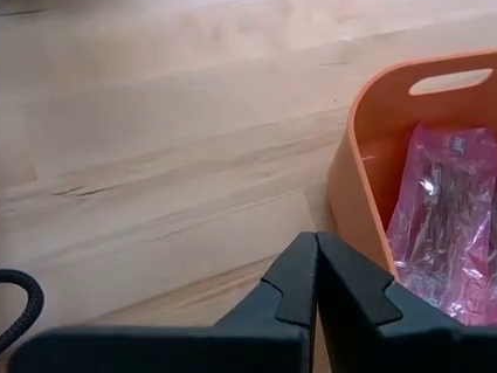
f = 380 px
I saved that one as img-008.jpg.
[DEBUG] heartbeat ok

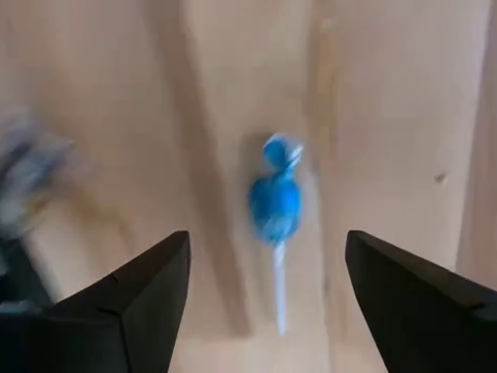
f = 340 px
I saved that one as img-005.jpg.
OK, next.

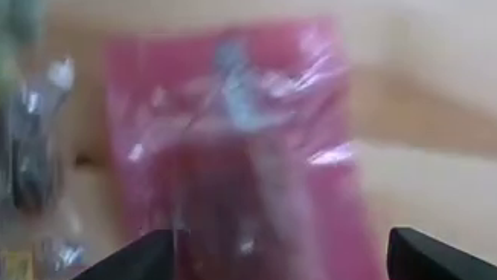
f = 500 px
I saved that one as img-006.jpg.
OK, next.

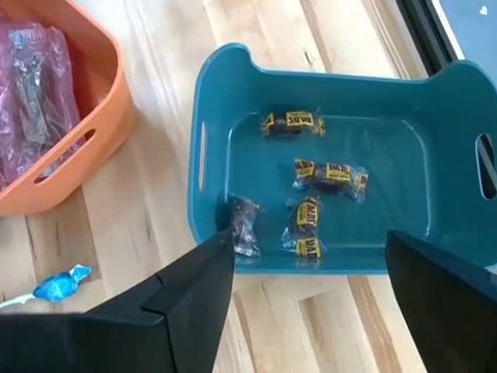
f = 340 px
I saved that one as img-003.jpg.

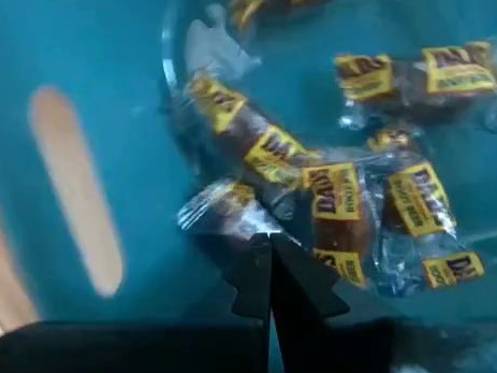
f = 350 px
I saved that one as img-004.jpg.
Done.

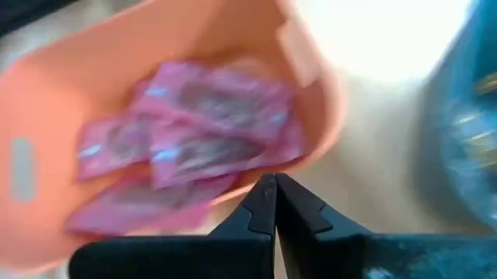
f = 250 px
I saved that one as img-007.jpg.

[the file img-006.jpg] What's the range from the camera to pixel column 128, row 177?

approx. 12.3 cm

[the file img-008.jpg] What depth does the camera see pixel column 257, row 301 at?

approx. 6.6 cm

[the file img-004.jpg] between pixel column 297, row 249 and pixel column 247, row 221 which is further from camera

pixel column 247, row 221

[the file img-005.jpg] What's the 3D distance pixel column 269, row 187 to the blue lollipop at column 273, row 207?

approx. 0.8 cm

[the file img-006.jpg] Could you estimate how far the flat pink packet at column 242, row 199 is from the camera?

approx. 12.3 cm

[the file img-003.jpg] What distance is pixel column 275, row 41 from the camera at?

approx. 30.6 cm

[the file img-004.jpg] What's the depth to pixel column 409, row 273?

approx. 12.5 cm

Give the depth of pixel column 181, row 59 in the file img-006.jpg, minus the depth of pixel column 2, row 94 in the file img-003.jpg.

-12.1 cm

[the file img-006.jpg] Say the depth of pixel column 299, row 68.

approx. 13.6 cm

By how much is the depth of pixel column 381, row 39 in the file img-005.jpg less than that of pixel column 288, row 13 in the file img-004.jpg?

3.0 cm

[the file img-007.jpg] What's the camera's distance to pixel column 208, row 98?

approx. 19.5 cm

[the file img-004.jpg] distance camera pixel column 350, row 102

approx. 13.5 cm

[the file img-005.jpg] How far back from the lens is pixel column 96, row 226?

approx. 15.3 cm

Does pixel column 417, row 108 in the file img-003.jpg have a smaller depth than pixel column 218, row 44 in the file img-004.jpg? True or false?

false

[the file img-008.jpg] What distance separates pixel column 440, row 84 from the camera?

approx. 24.8 cm

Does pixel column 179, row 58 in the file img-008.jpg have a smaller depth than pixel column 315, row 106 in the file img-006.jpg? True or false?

false

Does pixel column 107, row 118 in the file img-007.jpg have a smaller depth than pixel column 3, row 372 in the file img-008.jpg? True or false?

false

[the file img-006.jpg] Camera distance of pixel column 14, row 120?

approx. 12.4 cm

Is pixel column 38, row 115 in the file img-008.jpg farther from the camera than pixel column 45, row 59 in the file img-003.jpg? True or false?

false

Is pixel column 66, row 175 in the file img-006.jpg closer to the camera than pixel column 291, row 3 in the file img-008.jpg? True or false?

true

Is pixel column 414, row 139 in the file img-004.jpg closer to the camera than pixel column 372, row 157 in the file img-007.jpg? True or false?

true

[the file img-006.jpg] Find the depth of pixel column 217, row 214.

approx. 12.2 cm

